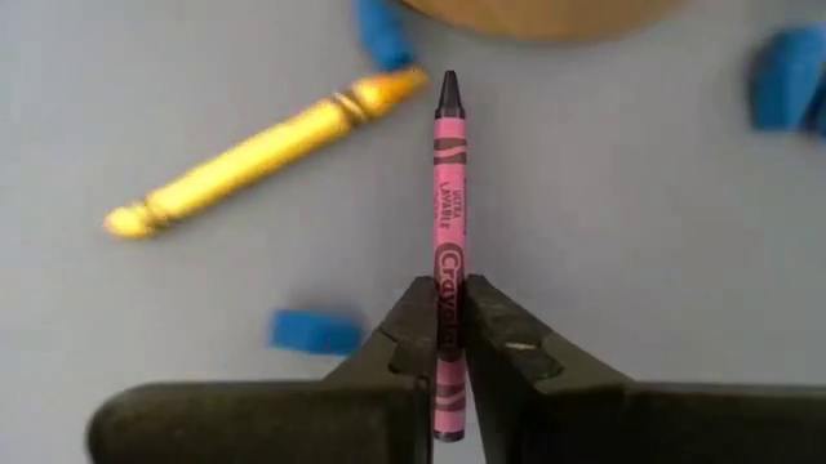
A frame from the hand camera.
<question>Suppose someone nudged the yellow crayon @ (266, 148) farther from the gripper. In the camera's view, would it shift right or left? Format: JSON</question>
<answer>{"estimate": "left"}</answer>
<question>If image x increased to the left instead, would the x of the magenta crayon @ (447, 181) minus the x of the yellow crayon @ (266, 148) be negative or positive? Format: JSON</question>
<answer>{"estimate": "negative"}</answer>
